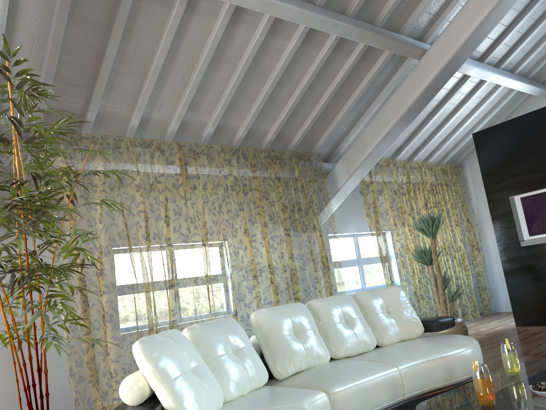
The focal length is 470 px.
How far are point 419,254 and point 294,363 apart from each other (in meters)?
3.26

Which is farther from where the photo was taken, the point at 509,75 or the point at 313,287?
the point at 313,287

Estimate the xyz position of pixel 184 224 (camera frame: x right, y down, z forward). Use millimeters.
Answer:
(-1894, 415, 10088)

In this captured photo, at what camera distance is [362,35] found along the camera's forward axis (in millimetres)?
4666

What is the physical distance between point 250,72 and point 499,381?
11.8 ft

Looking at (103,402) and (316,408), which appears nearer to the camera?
(316,408)

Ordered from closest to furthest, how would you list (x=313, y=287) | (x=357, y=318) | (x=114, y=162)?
(x=357, y=318)
(x=114, y=162)
(x=313, y=287)

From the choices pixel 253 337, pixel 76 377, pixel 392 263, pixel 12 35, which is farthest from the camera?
pixel 392 263

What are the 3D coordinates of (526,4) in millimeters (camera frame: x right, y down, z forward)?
(3078, -2431, 5741)

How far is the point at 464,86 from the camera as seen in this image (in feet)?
21.3

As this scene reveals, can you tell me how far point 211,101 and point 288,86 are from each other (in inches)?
34.6

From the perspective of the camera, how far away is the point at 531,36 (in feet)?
20.4

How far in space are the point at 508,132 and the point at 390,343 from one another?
3.98 metres

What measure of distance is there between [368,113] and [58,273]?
14.4 feet

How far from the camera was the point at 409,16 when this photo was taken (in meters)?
5.10

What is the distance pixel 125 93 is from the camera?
4.39 m

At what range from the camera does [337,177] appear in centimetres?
631

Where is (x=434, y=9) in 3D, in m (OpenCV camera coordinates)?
(1.77, -2.13, 5.17)

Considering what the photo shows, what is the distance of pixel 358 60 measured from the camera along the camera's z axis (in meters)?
5.32

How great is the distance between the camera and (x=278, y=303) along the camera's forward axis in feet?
43.2

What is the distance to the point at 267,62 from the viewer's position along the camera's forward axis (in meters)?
4.80

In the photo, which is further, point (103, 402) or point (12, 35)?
point (103, 402)

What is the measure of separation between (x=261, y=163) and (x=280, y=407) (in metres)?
8.93
